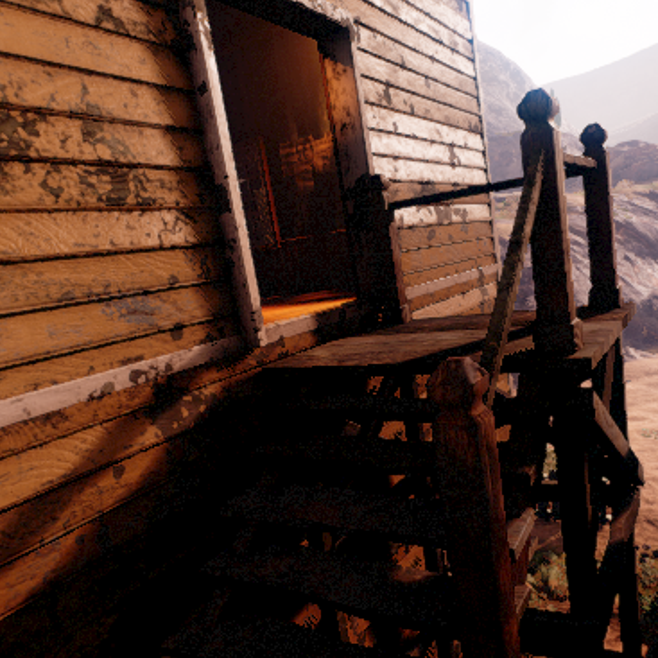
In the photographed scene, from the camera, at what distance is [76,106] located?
113 inches

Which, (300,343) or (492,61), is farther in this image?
(492,61)

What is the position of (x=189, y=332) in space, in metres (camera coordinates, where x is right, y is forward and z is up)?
(-0.77, 3.32, -0.03)

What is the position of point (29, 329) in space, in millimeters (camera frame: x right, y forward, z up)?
(-1287, 2626, -9)

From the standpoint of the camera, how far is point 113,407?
2901mm

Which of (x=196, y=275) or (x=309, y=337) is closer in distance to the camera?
(x=196, y=275)

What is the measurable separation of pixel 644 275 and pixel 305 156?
22.1 m

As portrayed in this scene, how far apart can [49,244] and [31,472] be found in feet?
3.30

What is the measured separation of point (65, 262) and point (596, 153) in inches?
123

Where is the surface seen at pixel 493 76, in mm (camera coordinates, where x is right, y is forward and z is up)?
(21493, 74393, 32388)

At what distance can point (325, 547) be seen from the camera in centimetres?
366

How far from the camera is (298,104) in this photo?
8.77 metres

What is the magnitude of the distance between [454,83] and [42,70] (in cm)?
498

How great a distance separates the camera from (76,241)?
282 centimetres

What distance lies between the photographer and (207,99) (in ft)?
11.3

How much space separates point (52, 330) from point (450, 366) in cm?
191

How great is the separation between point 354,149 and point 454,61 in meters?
2.73

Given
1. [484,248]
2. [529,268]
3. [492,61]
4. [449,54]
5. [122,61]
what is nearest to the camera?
[122,61]

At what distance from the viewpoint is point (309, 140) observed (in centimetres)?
878

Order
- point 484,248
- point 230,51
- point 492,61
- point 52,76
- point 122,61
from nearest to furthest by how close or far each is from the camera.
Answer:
1. point 52,76
2. point 122,61
3. point 484,248
4. point 230,51
5. point 492,61

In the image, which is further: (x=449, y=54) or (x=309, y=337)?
(x=449, y=54)

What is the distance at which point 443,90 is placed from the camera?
639cm

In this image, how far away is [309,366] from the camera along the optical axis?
3378 millimetres
